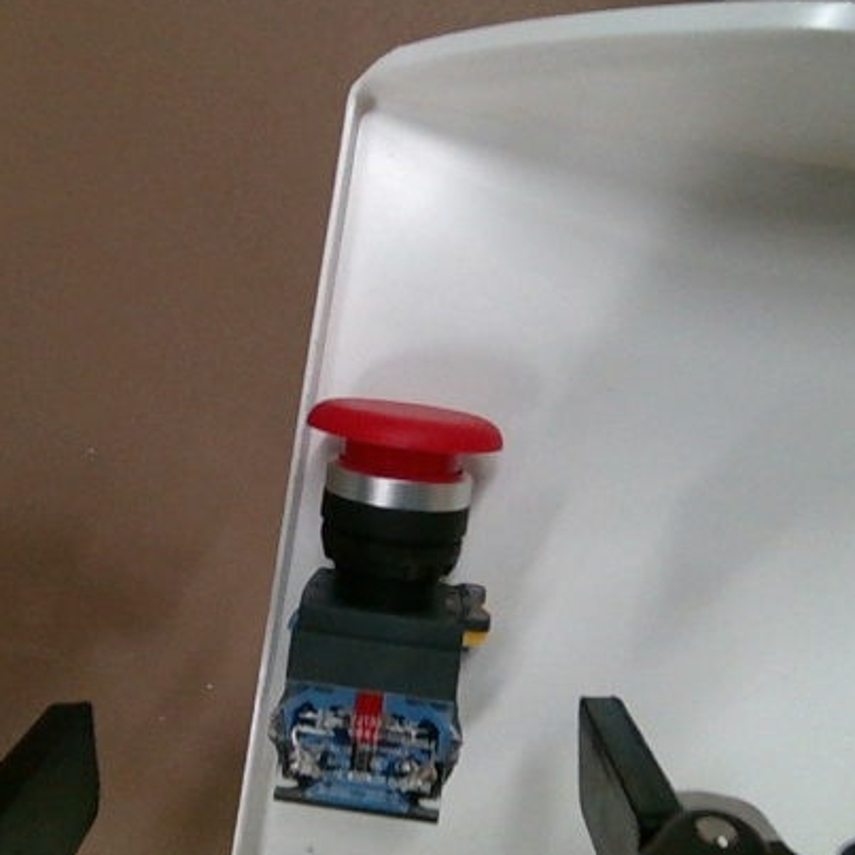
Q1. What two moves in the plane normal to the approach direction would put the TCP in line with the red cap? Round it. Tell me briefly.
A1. Move 1cm to the right and 5cm up.

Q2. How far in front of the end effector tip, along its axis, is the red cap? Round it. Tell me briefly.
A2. Looks like 2cm.

